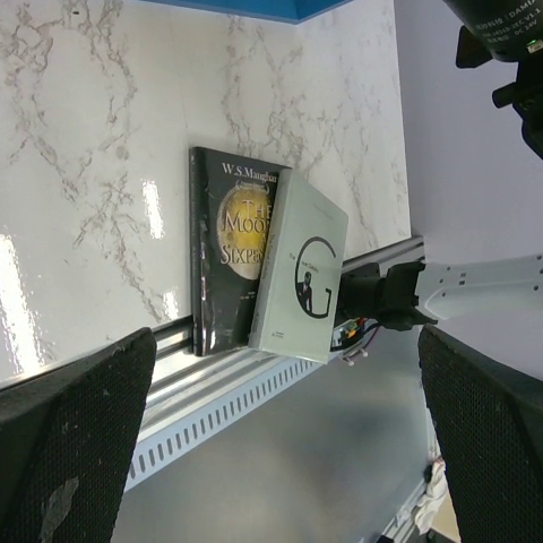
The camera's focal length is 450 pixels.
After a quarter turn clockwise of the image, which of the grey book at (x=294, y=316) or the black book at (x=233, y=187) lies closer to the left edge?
the grey book
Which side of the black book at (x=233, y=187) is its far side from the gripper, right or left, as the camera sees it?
left
